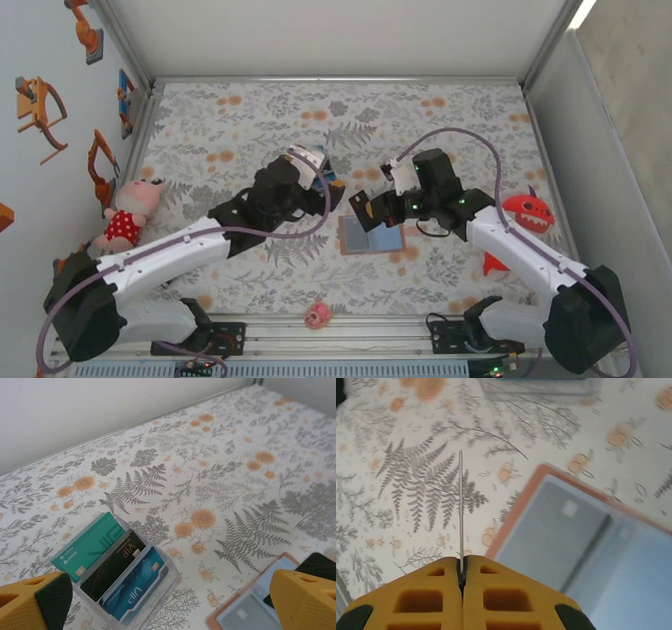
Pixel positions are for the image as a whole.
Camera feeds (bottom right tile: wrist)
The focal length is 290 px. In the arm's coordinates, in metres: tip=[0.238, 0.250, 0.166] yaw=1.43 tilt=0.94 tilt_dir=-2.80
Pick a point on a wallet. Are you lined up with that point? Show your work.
Wallet: at (593, 541)
Going straight down, the gripper lands at: (569, 569)
Gap right in the picture ~ 0.019 m
Gap up in the picture ~ 0.019 m
Picture right, in the arm's axes = (cos(yaw), sin(yaw)) = (cos(1.43), sin(1.43)) = (0.140, 0.990)
Picture up, in the arm's axes = (-sin(yaw), cos(yaw)) = (-0.990, 0.140)
Move = gap right * picture right + gap up * picture up = 0.019 * (0.140, 0.990) + 0.019 * (-0.990, 0.140) = (-0.016, 0.021) m
Target = tip + move = (0.238, 0.250) + (-0.016, 0.021) = (0.222, 0.271) m
Distance to move = sqrt((-0.016)**2 + 0.021**2) = 0.026 m
Lined up (within 0.02 m)? 0.026 >= 0.02, so no
